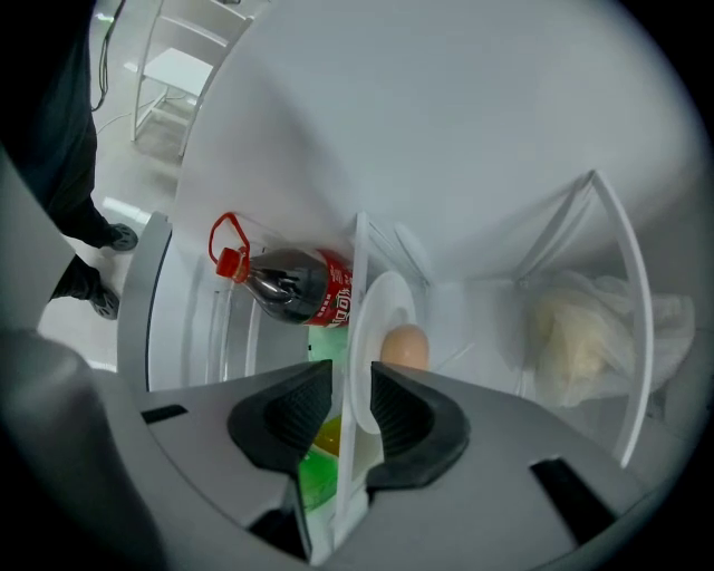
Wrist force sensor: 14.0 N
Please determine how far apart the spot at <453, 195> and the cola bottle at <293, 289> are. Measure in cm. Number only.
17.5

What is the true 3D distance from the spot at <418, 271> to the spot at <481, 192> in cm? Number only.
19.5

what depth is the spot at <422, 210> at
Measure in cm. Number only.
14.0

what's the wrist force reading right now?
14.0 N

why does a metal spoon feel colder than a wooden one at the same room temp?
Metal conducts heat away from your hand faster than wood does.

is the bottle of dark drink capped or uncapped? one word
Capped

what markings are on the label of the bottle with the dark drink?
The label is red with large white lettering on it.

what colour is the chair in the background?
White

